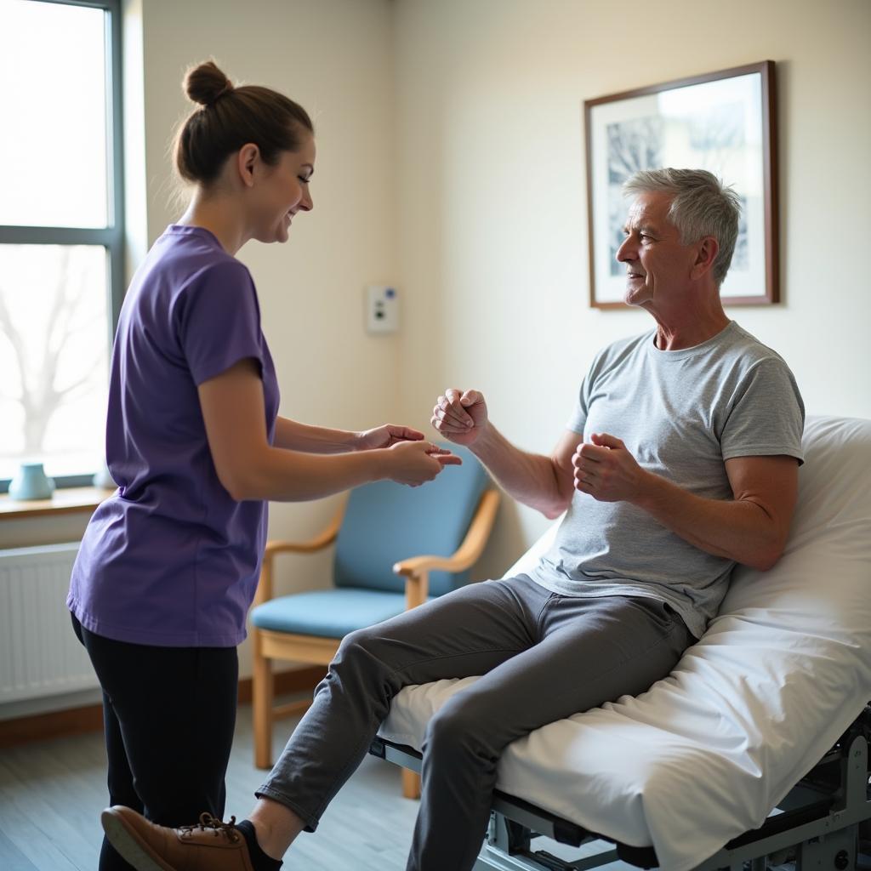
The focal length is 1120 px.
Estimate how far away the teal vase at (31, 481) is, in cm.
348.8
